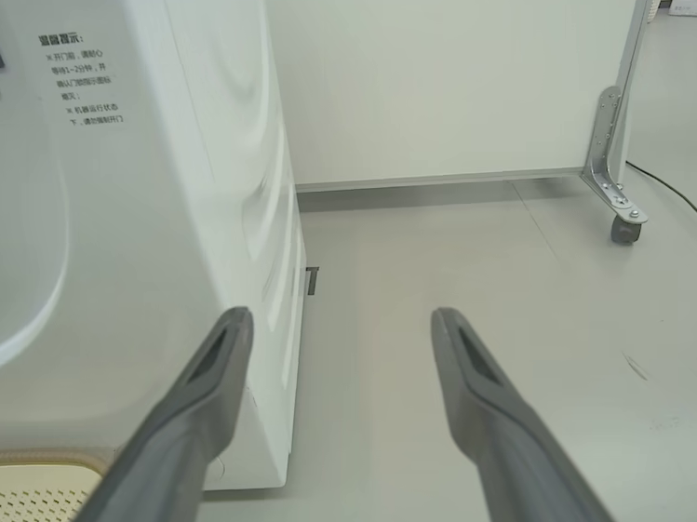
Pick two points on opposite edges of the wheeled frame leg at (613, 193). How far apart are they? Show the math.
True span ~ 24.2 cm
Opposite edges: (596, 110), (624, 244)
Span in pixels = sqrt((624 - 596)**2 + (244 - 110)**2) = 137 px
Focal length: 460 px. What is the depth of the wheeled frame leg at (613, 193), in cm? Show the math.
Distance from the camera = focal length * true span / span in pixels = 460 * 24.2 / 137 = 81.3 cm
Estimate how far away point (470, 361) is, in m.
0.088
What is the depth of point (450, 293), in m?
0.723
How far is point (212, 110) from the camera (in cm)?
30.9
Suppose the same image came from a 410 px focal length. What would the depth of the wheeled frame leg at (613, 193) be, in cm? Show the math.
Distance from the camera = focal length * true span / span in pixels = 410 * 24.2 / 137 = 72.4 cm
